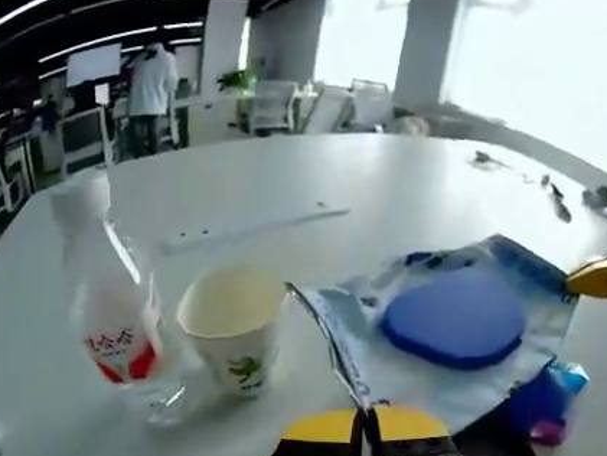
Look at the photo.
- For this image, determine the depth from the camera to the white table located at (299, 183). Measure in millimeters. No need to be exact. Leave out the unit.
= 613
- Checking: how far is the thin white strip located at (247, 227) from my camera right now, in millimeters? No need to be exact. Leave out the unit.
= 445
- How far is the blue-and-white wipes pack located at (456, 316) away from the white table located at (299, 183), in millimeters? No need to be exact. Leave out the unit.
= 485
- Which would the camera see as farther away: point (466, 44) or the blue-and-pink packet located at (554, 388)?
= point (466, 44)
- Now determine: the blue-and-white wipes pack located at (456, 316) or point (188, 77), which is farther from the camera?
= point (188, 77)
